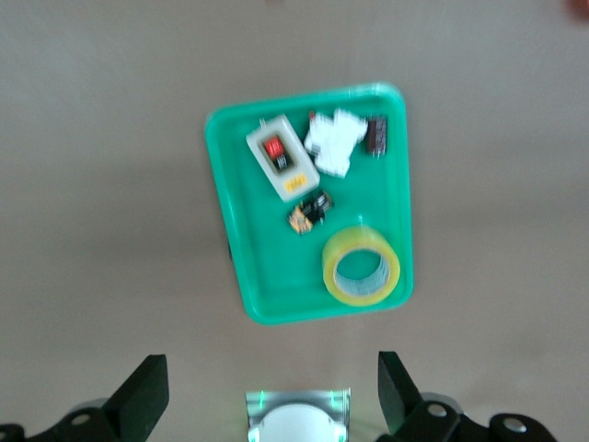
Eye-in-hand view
Of the green tray at (277, 261) and the tape at (369, 290), the more compact one in real life is the tape.
Horizontally in the image, the green tray at (277, 261) is, relative to the tape at (369, 290), to the left.
